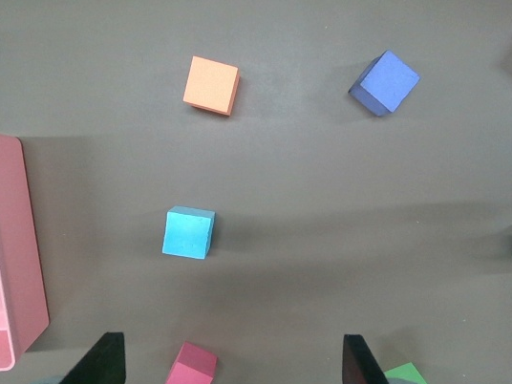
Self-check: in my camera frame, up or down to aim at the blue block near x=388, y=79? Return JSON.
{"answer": "up"}
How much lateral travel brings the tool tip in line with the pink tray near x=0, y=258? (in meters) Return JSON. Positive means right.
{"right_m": -0.325}
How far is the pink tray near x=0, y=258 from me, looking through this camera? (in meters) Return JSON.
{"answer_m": 0.475}
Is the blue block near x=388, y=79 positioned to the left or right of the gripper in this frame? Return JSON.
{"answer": "right"}
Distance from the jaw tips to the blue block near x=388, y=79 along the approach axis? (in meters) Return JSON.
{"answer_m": 0.341}
